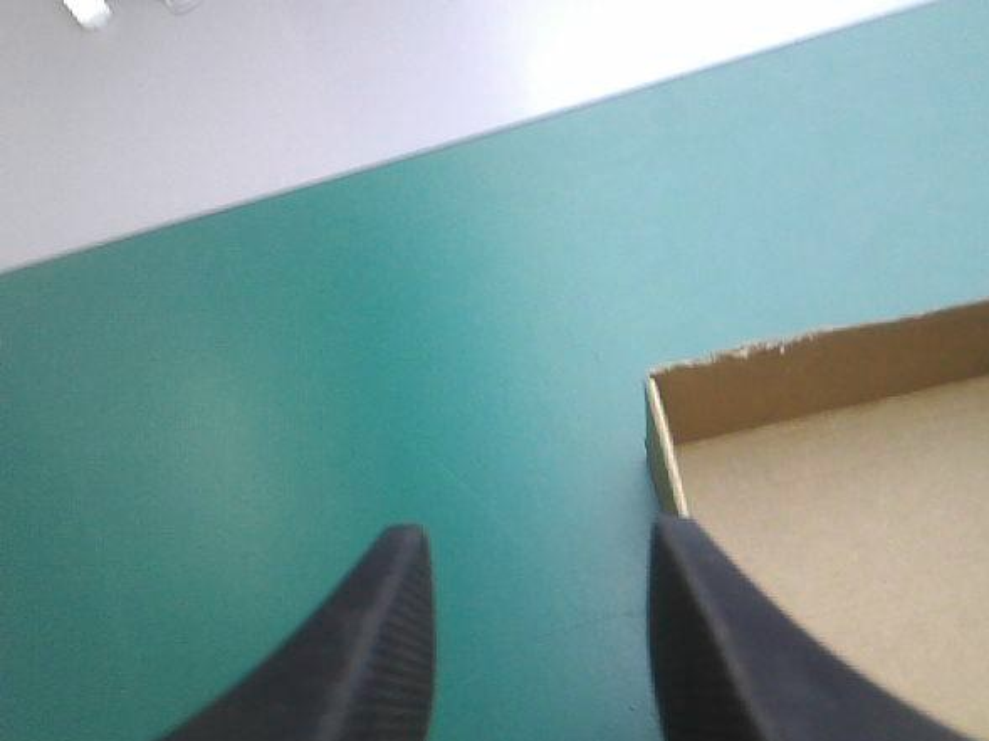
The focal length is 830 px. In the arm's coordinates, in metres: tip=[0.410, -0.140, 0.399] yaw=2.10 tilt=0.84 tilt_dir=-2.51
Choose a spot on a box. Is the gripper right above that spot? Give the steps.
Box: at (879, 469)
Spot straight below the gripper: (618, 724)
Offset right in the picture ≈ 0.144 m
Offset up in the picture ≈ 0.116 m
Picture right, in the arm's axes = (cos(yaw), sin(yaw)) = (cos(2.10), sin(2.10)) = (-0.505, 0.863)
Picture up, in the arm's axes = (-sin(yaw), cos(yaw)) = (-0.863, -0.505)
Move = offset right × picture right + offset up × picture up = 0.144 × (-0.505, 0.863) + 0.116 × (-0.863, -0.505) = (-0.173, 0.066) m
New position = tip + move = (0.410, -0.140) + (-0.173, 0.066) = (0.237, -0.074) m
Distance to move = √((-0.173)² + 0.066²) = 0.185 m
Lined up (within 0.02 m)? 0.185 ≥ 0.02, so no
